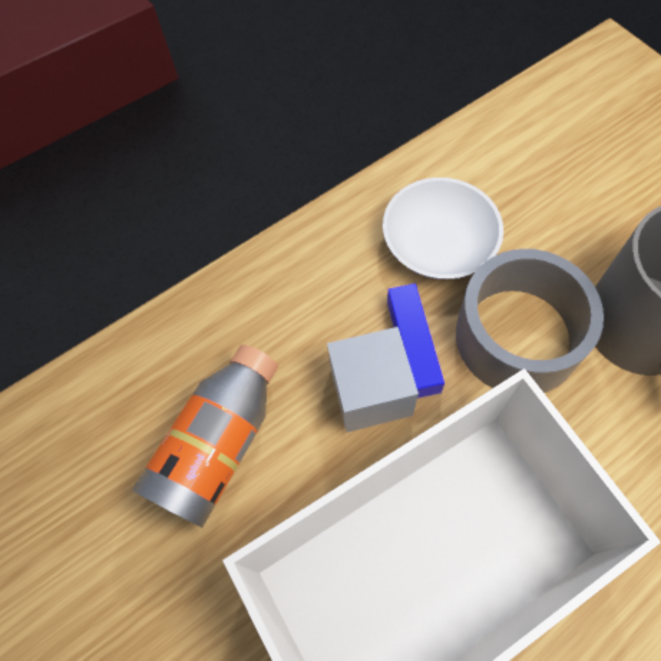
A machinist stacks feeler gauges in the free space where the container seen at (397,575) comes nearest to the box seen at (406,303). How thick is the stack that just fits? 3 centimeters
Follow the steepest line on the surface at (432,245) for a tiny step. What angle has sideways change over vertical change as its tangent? 90 deg
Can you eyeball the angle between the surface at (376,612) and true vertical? 90 deg
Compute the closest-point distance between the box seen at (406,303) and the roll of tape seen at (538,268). 2 centimeters
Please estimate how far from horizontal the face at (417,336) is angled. 0 deg
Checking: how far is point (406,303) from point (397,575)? 18 centimeters
